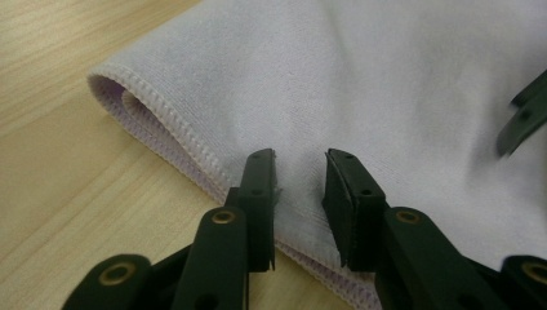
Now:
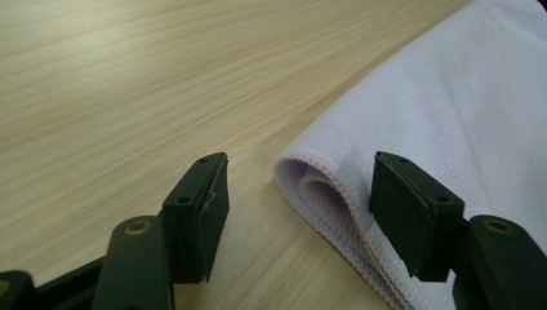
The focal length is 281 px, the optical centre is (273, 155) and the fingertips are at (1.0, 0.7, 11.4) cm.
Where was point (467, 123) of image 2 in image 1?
[343, 30]
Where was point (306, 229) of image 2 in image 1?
[146, 154]
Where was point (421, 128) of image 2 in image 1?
[282, 37]
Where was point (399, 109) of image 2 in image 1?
[255, 17]
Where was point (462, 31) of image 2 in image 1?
out of view
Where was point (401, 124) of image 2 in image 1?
[256, 33]
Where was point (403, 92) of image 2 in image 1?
[264, 1]
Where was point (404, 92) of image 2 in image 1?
[266, 1]
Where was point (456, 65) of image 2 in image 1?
out of view
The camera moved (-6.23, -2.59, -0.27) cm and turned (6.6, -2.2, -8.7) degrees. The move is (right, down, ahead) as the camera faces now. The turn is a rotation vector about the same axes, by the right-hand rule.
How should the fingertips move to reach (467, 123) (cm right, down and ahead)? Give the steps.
Same point in image 1: (343, 30)
Lens distortion: small
With the camera's turn undone = (343, 30) rotated by (-6.6, 2.2, 8.7) degrees = (367, 78)
Parallax in x = 367 - 467 = -100 px
Pixels from centre = 367 - 273 = 94 px
Depth = (focal length * move right - pixels from centre * move ahead) / parallax = (281 * (-6.23) - 94 * (-0.27)) / (-100) = (-1750.63 - (-25.38)) / (-100) = -1725.25 / (-100) = 17.3 cm
Right of the camera = (x - centre x) * depth / focal length = (467 - 273) * 17.3 / 281 = 11.9 cm
Down from the camera = (y - centre y) * depth / focal length = (123 - 155) * 17.3 / 281 = -2.0 cm
From the fingertips = (right, down, depth) - fingertips = (11.9, -2.0, 17.3) - (1.0, 0.7, 11.4) = (10.9, -2.7, 5.9) cm
Between the fingers? no
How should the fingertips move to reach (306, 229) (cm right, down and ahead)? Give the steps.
Same point in image 1: (146, 154)
Lens distortion: small
With the camera's turn undone = (146, 154) rotated by (-6.6, 2.2, 8.7) degrees = (158, 168)
Parallax in x = 158 - 306 = -148 px
Pixels from centre = 158 - 273 = -115 px
Depth = (focal length * move right - pixels from centre * move ahead) / parallax = (281 * (-6.23) - (-115) * (-0.27)) / (-148) = (-1750.63 - 31.05) / (-148) = -1781.68 / (-148) = 12.0 cm
Right of the camera = (x - centre x) * depth / focal length = (306 - 273) * 12.0 / 281 = 1.4 cm
Down from the camera = (y - centre y) * depth / focal length = (229 - 155) * 12.0 / 281 = 3.2 cm
From the fingertips = (right, down, depth) - fingertips = (1.4, 3.2, 12.0) - (1.0, 0.7, 11.4) = (0.4, 2.5, 0.6) cm
Between the fingers? no
